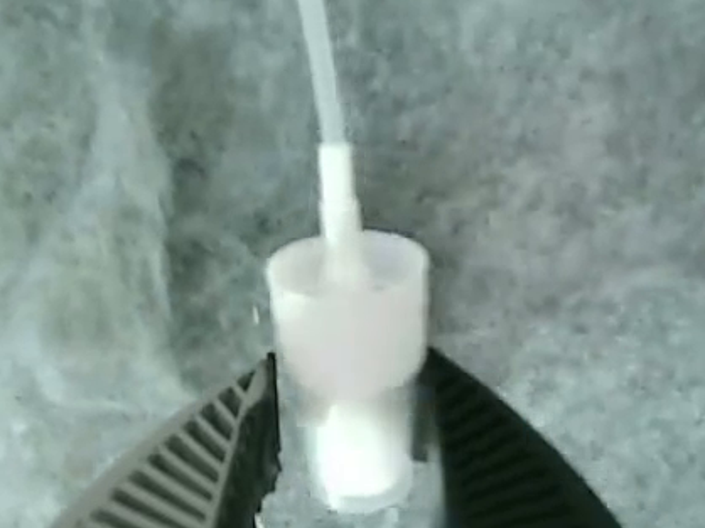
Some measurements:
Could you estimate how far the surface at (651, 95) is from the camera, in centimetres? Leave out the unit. 11.3
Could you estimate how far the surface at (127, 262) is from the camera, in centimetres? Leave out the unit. 12.8
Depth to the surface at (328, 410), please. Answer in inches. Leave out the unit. 4.7
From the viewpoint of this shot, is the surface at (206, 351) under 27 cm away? Yes
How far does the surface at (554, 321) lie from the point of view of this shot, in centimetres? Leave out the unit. 12.7
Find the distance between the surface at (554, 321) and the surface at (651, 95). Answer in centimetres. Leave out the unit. 3.9
